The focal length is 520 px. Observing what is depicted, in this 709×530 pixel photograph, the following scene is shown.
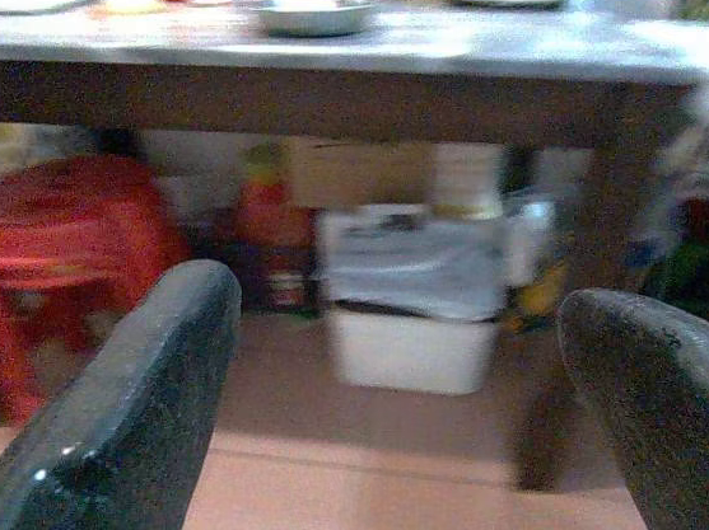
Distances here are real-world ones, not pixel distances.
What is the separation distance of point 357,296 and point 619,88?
563mm

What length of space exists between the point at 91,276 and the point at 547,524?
0.85m

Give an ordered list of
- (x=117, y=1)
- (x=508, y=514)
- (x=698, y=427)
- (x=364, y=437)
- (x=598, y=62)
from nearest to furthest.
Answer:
(x=698, y=427) → (x=598, y=62) → (x=117, y=1) → (x=508, y=514) → (x=364, y=437)

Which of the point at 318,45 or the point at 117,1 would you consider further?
the point at 117,1

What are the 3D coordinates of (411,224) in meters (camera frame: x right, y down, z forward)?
(0.121, -0.085, 1.077)

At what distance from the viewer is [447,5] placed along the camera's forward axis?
845 mm

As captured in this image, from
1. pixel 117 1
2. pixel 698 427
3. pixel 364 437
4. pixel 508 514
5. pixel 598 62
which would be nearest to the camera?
pixel 698 427

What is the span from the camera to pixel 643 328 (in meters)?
0.08

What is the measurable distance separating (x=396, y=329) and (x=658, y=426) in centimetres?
91.5

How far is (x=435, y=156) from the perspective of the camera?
1.07 m

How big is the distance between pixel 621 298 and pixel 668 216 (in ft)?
3.00

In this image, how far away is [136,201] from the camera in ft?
2.81

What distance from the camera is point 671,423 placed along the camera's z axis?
69 millimetres

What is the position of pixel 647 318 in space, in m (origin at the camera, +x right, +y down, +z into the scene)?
(0.046, 0.008, 0.079)

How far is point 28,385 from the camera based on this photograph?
90.2 centimetres

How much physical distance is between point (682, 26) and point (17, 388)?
3.937 feet

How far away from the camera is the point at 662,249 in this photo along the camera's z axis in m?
0.86

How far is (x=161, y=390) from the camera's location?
0.07 meters

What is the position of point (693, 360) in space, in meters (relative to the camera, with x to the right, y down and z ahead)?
(0.046, 0.013, 0.067)

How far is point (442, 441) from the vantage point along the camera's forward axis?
38.15 inches

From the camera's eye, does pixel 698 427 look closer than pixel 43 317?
Yes

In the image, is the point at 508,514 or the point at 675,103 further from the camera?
the point at 508,514

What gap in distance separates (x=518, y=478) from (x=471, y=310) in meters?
0.31
